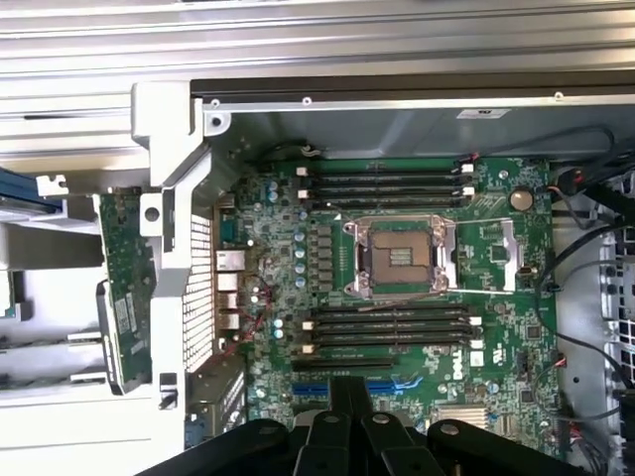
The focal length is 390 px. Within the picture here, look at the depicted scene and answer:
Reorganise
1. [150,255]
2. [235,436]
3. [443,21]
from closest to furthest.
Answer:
[235,436]
[150,255]
[443,21]

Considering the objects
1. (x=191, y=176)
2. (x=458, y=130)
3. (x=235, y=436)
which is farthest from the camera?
(x=458, y=130)

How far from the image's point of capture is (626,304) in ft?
1.128

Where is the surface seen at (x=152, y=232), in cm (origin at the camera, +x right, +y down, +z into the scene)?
(-9.4, -0.6, 22.3)

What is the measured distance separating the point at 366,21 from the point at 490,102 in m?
0.227

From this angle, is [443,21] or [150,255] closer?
[150,255]

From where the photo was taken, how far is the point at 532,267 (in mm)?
348

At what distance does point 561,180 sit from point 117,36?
1.453 ft

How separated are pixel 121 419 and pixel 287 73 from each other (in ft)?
1.220

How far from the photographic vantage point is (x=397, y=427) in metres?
0.102

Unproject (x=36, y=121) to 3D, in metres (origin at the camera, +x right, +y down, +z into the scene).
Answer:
(-0.279, -0.121, 0.384)

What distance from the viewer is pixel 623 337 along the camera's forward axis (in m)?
0.354

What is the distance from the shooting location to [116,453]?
370 millimetres

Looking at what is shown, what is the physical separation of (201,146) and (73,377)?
0.872ft

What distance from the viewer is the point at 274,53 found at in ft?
1.254

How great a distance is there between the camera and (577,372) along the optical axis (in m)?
0.365

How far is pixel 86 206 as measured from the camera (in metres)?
0.359

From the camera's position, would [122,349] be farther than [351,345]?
No

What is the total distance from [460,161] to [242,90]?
0.721ft

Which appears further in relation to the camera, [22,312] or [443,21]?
[443,21]

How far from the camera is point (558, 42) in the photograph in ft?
1.234

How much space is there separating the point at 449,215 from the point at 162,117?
0.258m

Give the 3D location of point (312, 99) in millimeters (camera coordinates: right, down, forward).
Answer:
(-3, -77, 210)
